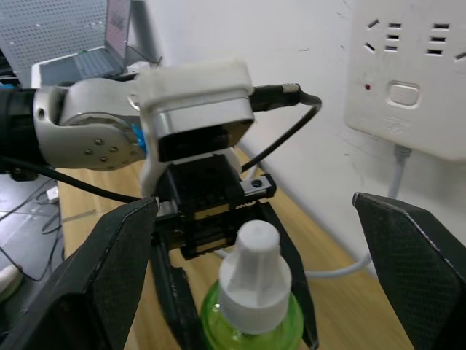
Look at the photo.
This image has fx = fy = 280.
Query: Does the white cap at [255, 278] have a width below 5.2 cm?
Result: yes
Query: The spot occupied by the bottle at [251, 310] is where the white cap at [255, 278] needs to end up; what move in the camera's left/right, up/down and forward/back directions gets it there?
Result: 0.1 cm to the left, 1.2 cm down and 0.1 cm forward
